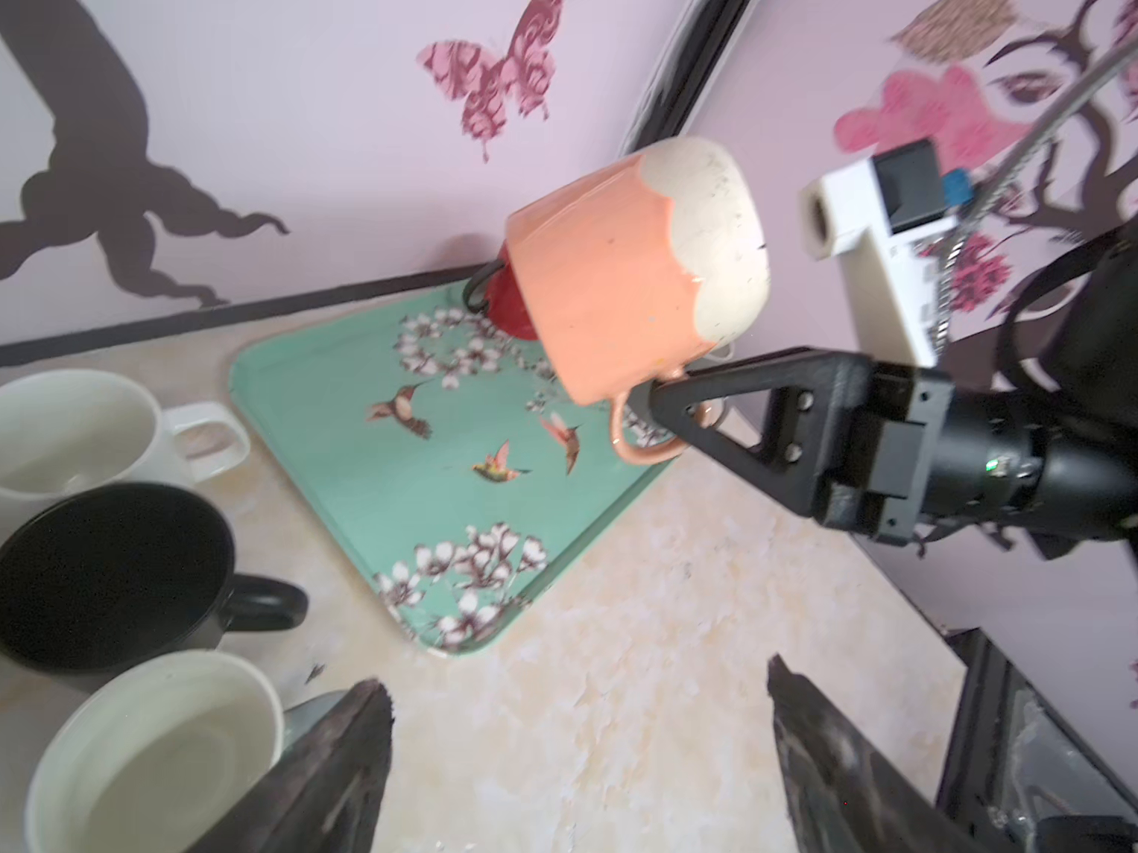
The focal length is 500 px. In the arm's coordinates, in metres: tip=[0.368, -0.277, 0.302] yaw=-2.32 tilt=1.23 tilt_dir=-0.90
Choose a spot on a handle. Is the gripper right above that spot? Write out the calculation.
Handle: pixel (267, 603)
Spot straight below the gripper: (381, 849)
Offset right in the picture ≈ -0.090 m
Offset up in the picture ≈ 0.088 m
Picture right, in the arm's axes = (cos(yaw), sin(yaw)) = (cos(-2.32), sin(-2.32)) = (-0.681, -0.732)
Picture up, in the arm's axes = (-sin(yaw), cos(yaw)) = (0.732, -0.681)
Move = offset right · picture right + offset up · picture up = -0.090 · (-0.681, -0.732) + 0.088 · (0.732, -0.681) = (0.126, 0.006) m
Goal = tip + move = (0.368, -0.277) + (0.126, 0.006) = (0.494, -0.271) m
Distance to move = √(0.126² + 0.006²) = 0.126 m
Lined up (within 0.02 m)? 0.126 ≥ 0.02, so no
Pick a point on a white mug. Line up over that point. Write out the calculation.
White mug: pixel (69, 430)
Spot straight below the gripper: (381, 849)
Offset right in the picture ≈ -0.225 m
Offset up in the picture ≈ 0.169 m
Picture right, in the arm's axes = (cos(yaw), sin(yaw)) = (cos(-2.32), sin(-2.32)) = (-0.681, -0.732)
Picture up, in the arm's axes = (-sin(yaw), cos(yaw)) = (0.732, -0.681)
Move = offset right · picture right + offset up · picture up = -0.225 · (-0.681, -0.732) + 0.169 · (0.732, -0.681) = (0.277, 0.050) m
Goal = tip + move = (0.368, -0.277) + (0.277, 0.050) = (0.645, -0.227) m
Distance to move = √(0.277² + 0.050²) = 0.281 m
Lined up to begin with (within 0.02 m)? 0.281 ≥ 0.02, so no
